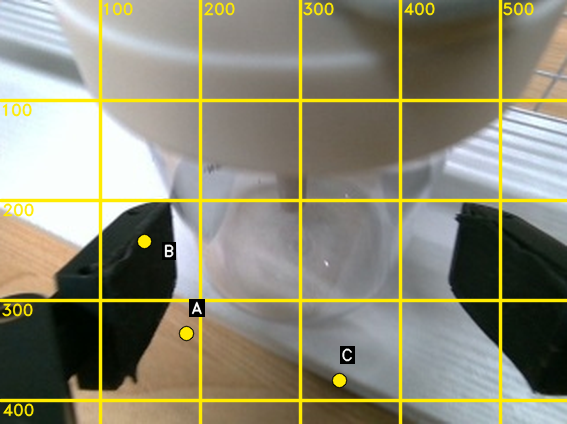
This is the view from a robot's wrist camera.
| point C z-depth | 0.127 m |
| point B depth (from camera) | 0.078 m |
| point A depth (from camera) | 0.145 m |
